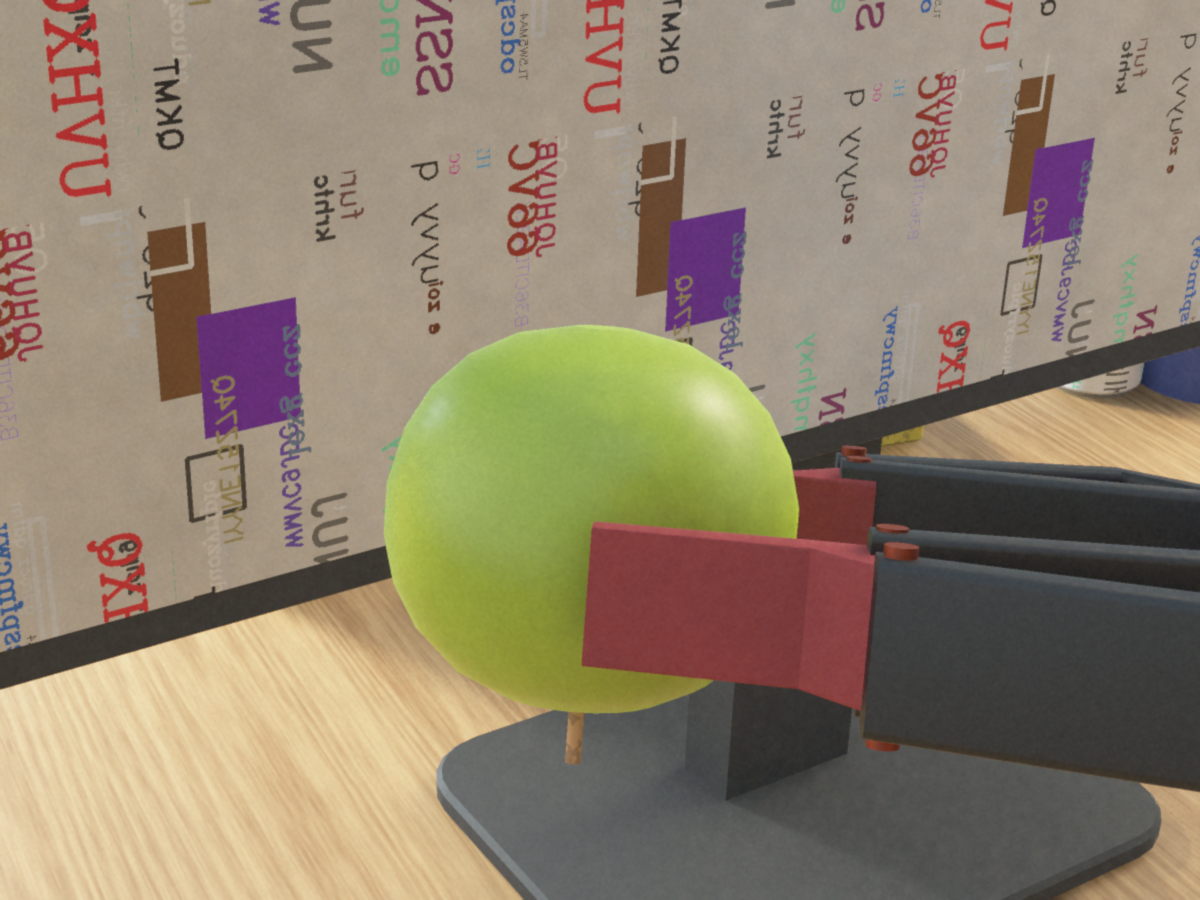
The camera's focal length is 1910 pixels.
Question: Between the spot at pixel (285, 382) and the spot at pixel (723, 800), which is at greater depth?
Answer: spot at pixel (723, 800)

Question: Between the spot at pixel (281, 107) and the spot at pixel (946, 333), which is at greater depth?
Answer: spot at pixel (946, 333)

Question: Between the spot at pixel (559, 184) and the spot at pixel (1091, 867), which is at greater depth?
Answer: spot at pixel (1091, 867)

